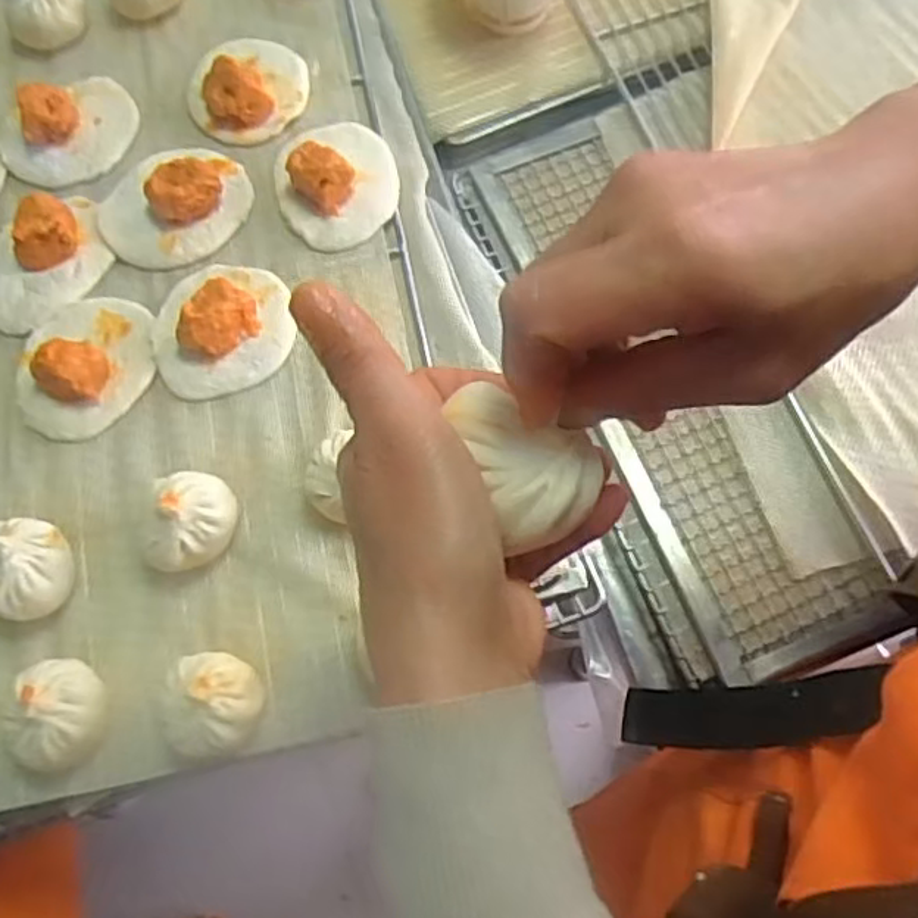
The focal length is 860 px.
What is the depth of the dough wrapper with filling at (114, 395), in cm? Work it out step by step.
Opposite edges: (86, 299), (86, 440)
Physical size ≈ 8.6 cm
Apparent size = 440 − 299 = 141 px
Depth = focal length × physical size / apparent size = 860 × 8.6 / 141 = 52.5 cm
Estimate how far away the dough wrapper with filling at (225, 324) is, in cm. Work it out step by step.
Opposite edges: (153, 333), (297, 333)
Physical size ≈ 8.9 cm
Apparent size = 297 − 153 = 144 px
Depth = focal length × physical size / apparent size = 860 × 8.9 / 144 = 53.2 cm
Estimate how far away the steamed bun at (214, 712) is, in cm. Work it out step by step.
Opposite edges: (213, 651), (213, 758)
Physical size ≈ 5.6 cm
Apparent size = 758 − 651 = 107 px
Depth = focal length × physical size / apparent size = 860 × 5.6 / 107 = 45.0 cm
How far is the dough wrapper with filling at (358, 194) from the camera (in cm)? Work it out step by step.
Opposite edges: (337, 123), (337, 253)
Physical size ≈ 8.6 cm
Apparent size = 253 − 123 = 130 px
Depth = focal length × physical size / apparent size = 860 × 8.6 / 130 = 56.9 cm
